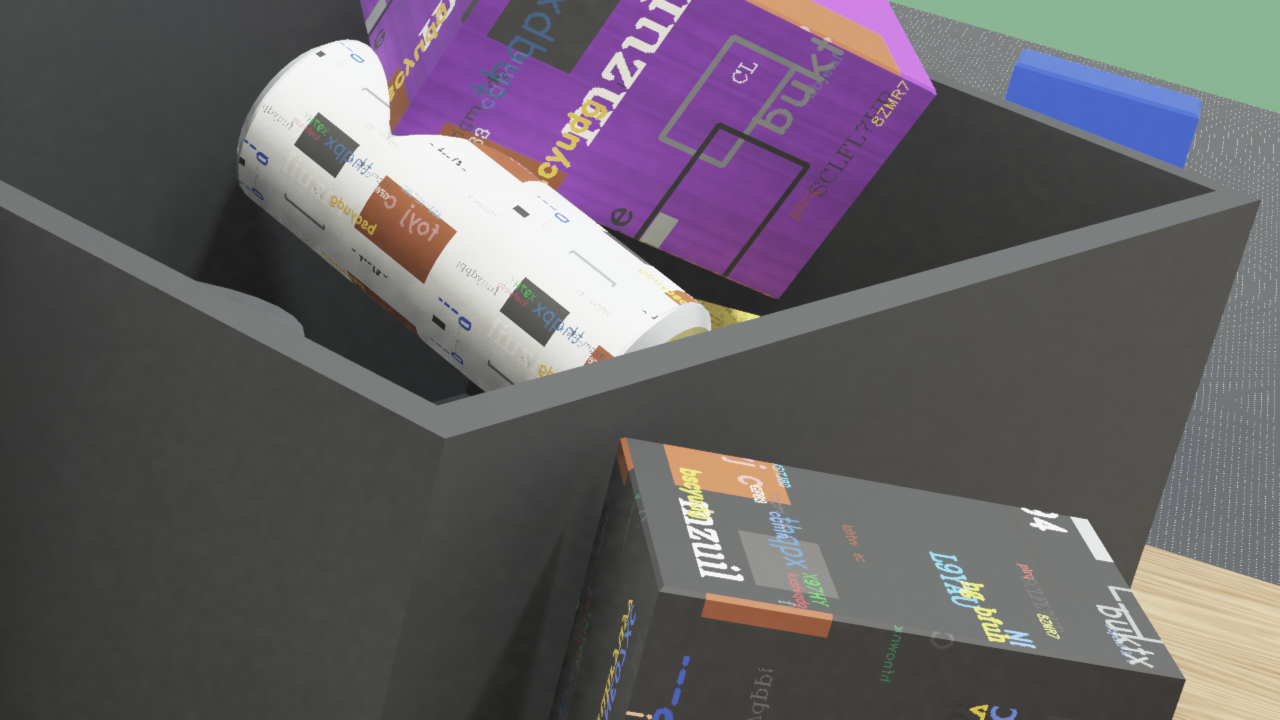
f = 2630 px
1. Estimate the depth separation of the can located at x=448, y=230 relative to point x=239, y=378. Report lengths in cm.
19.6 cm
2. Estimate the depth separation of point x=794, y=163 relative to point x=192, y=515. Report lengths in cm.
22.8 cm
3. Estimate the depth separation of point x=906, y=145 relative to point x=832, y=375. Report lengths in cm.
24.2 cm
4. Estimate the depth separation of point x=472, y=389 relative to point x=30, y=191. Report lengths in cm.
21.6 cm
